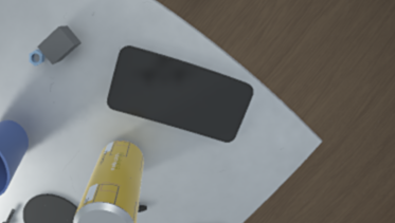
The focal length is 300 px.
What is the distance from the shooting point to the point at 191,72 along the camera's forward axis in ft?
1.027

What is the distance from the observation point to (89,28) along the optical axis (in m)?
0.294

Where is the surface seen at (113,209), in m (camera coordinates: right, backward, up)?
(-0.064, -0.213, -0.075)

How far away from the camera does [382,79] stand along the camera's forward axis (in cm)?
126.3

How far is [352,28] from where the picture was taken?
1.176 meters

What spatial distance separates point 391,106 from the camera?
1311mm

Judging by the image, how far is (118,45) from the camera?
303 millimetres

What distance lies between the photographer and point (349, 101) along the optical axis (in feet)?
4.198

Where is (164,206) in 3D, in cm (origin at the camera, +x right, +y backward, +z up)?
(-4.2, -37.0, -12.4)

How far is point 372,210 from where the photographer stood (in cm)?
151.2

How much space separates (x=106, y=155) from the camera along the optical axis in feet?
0.969
